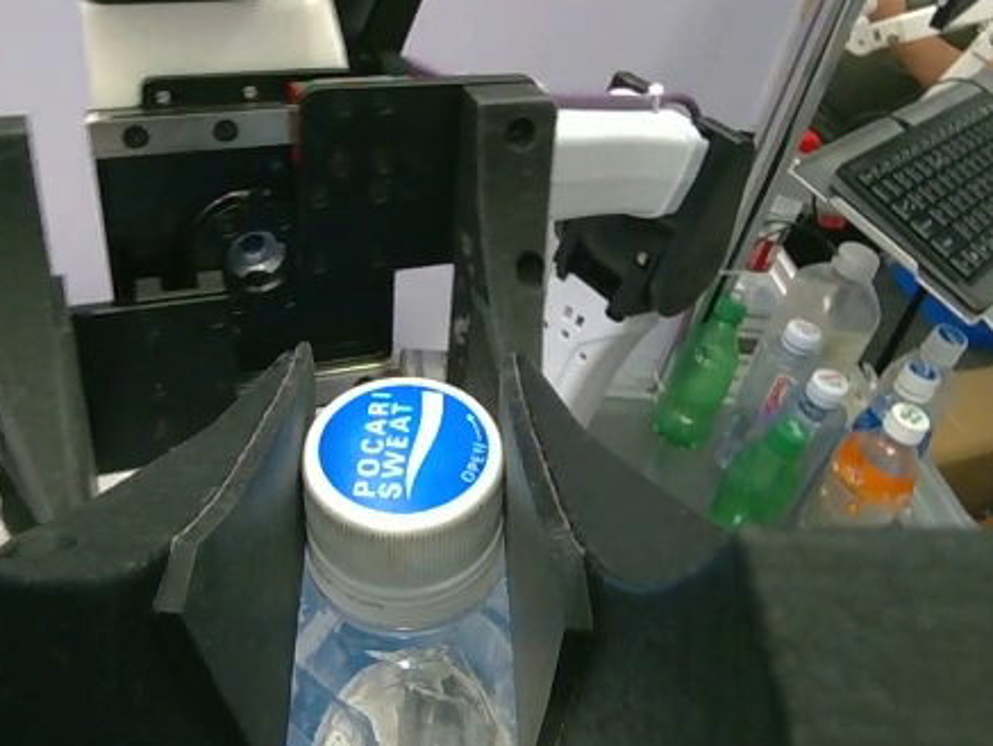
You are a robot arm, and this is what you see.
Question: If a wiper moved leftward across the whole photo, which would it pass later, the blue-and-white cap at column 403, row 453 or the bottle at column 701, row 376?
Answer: The blue-and-white cap.

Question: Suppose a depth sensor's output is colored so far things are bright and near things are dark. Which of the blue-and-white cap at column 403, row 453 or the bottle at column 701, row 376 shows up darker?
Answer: The blue-and-white cap.

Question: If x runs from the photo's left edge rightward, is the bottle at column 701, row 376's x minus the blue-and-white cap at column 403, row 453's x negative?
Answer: No.

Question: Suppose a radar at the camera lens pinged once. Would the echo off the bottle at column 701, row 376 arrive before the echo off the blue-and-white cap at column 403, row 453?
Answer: No.

